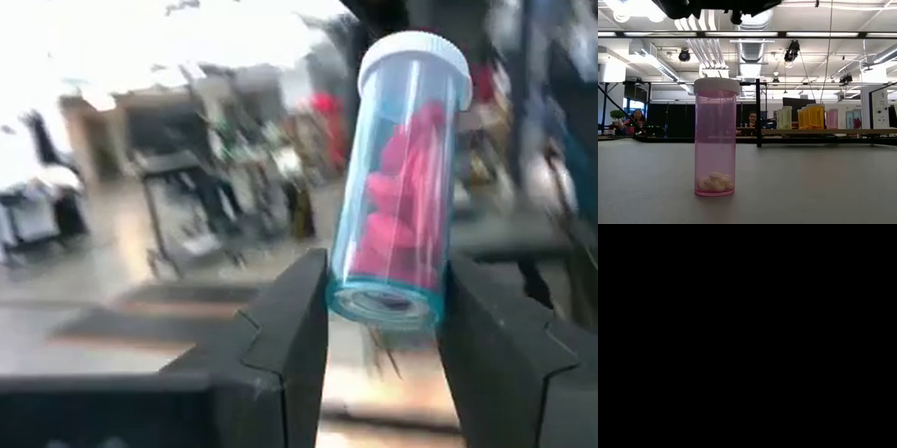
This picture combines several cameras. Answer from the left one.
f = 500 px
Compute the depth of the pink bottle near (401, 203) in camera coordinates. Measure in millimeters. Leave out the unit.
96
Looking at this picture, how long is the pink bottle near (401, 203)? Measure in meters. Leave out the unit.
0.063
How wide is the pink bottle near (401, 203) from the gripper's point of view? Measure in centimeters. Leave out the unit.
2.1
